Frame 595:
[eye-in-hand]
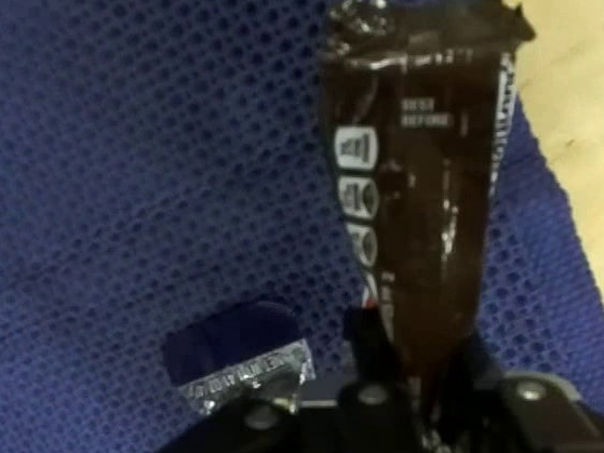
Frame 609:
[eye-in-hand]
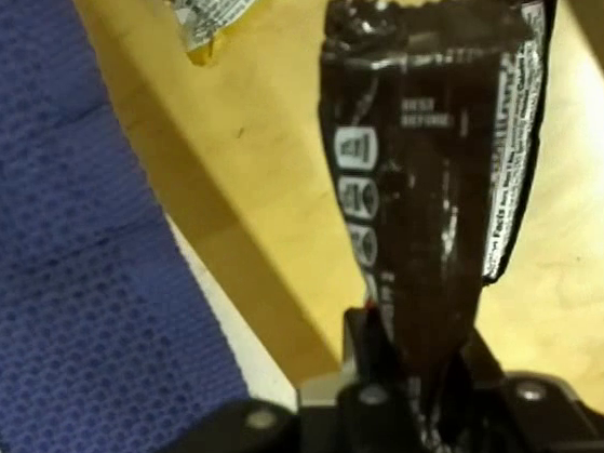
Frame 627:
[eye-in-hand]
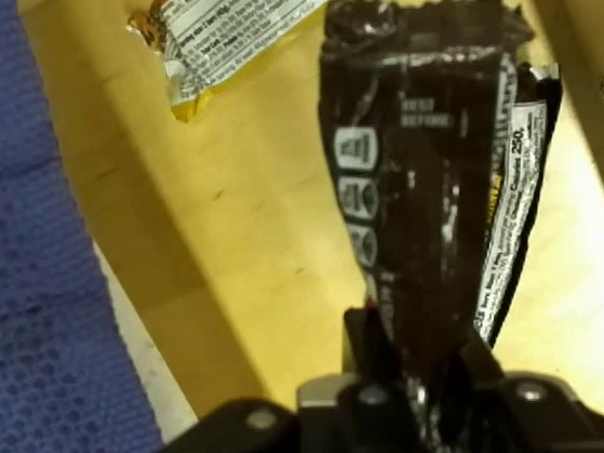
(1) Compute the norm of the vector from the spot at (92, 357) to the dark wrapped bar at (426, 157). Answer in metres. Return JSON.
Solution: {"value_m": 0.105}
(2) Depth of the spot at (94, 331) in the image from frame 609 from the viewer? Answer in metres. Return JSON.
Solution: {"value_m": 0.225}
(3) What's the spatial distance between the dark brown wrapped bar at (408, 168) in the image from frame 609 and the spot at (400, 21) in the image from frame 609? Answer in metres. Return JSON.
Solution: {"value_m": 0.023}
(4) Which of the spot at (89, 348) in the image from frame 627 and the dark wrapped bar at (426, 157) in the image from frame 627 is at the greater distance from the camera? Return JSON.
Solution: {"value": "spot at (89, 348) in the image from frame 627"}
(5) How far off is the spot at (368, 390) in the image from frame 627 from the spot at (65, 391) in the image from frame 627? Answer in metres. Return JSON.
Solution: {"value_m": 0.103}
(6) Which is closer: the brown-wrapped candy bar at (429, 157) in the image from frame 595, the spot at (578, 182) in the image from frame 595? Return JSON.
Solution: {"value": "brown-wrapped candy bar at (429, 157) in the image from frame 595"}
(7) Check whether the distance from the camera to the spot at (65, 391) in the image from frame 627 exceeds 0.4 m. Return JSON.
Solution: {"value": false}
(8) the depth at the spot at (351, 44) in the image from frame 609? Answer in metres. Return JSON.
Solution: {"value_m": 0.128}
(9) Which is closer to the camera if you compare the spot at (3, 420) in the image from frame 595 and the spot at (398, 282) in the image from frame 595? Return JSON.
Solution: {"value": "spot at (398, 282) in the image from frame 595"}
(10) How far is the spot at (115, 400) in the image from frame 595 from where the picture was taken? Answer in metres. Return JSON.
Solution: {"value_m": 0.257}
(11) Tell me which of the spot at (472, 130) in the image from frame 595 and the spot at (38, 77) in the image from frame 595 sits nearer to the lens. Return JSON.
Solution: {"value": "spot at (472, 130) in the image from frame 595"}
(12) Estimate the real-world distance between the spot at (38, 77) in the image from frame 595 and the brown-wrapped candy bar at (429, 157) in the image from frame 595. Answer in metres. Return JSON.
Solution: {"value_m": 0.129}
